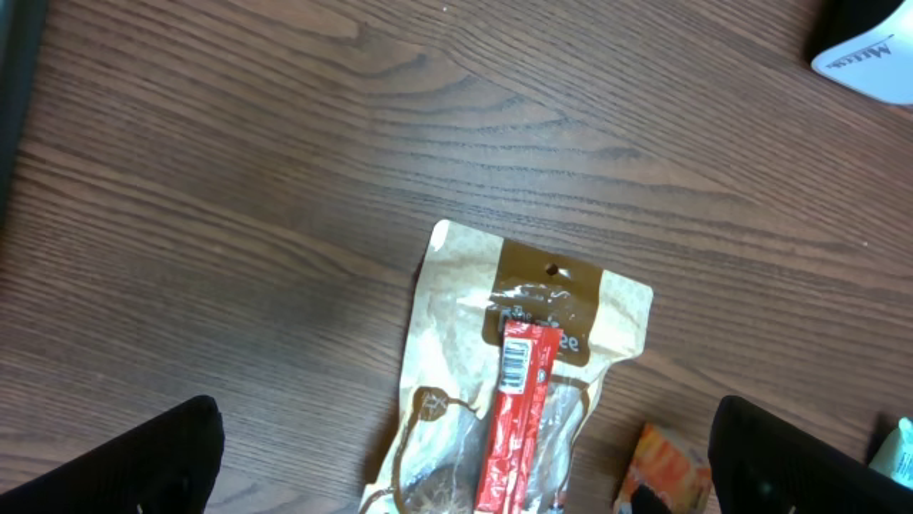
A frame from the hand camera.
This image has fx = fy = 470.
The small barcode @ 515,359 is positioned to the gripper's right.
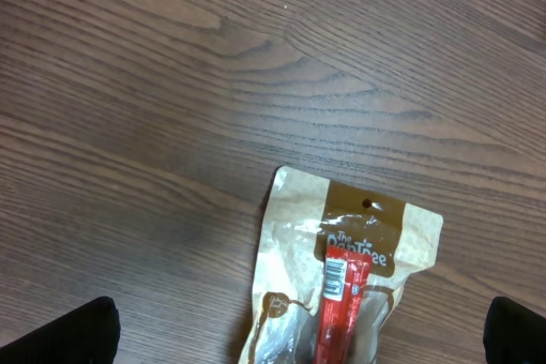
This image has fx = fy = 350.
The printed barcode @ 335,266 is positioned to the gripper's right.
